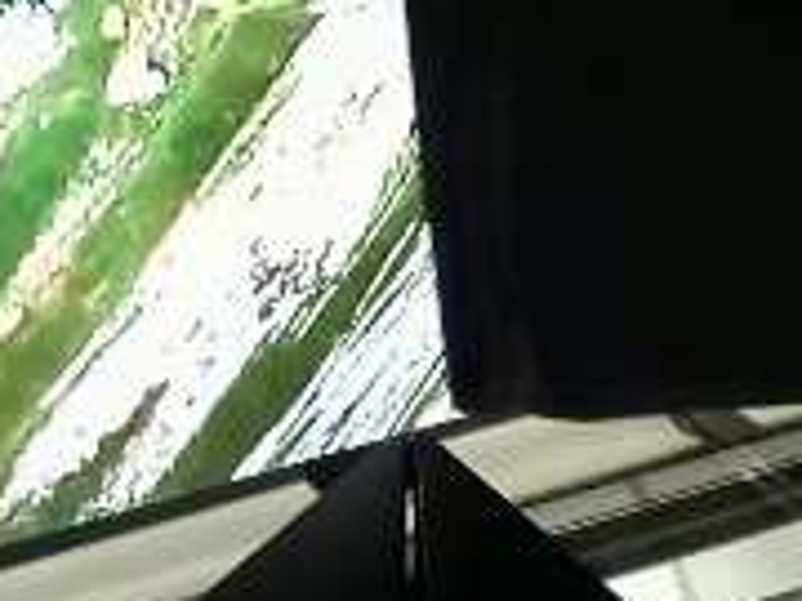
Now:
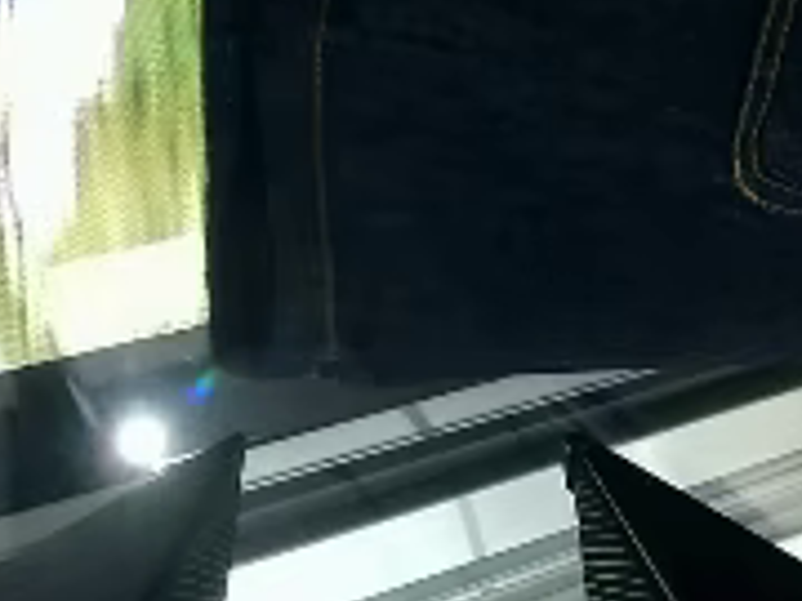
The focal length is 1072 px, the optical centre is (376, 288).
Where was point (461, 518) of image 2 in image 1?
[698, 564]
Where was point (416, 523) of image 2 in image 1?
[658, 567]
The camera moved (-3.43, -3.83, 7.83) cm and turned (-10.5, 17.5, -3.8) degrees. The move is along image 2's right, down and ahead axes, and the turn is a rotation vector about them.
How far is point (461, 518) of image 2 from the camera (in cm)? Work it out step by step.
Match in image 1: (698, 564)
Lens distortion: small
Corrected for the turn = (698, 564) rotated by (10.5, -17.5, 3.8) degrees = (345, 362)
Parallax in y = 362 - 518 = -156 px
Pixels from centre = 362 - 288 = 74 px
Depth = (focal length * move down - pixels from centre * move ahead) / parallax = (1072 * (-3.83) - 74 * 7.83) / (-156) = (-4105.76 - 579.42) / (-156) = -4685.18 / (-156) = 30.0 cm
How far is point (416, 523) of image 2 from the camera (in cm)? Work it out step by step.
Match in image 1: (658, 567)
Lens distortion: small
Corrected for the turn = (658, 567) rotated by (10.5, -17.5, 3.8) degrees = (309, 365)
Parallax in y = 365 - 523 = -158 px
Pixels from centre = 365 - 288 = 77 px
Depth = (focal length * move down - pixels from centre * move ahead) / parallax = (1072 * (-3.83) - 77 * 7.83) / (-158) = (-4105.76 - 602.91) / (-158) = -4708.67 / (-158) = 29.8 cm
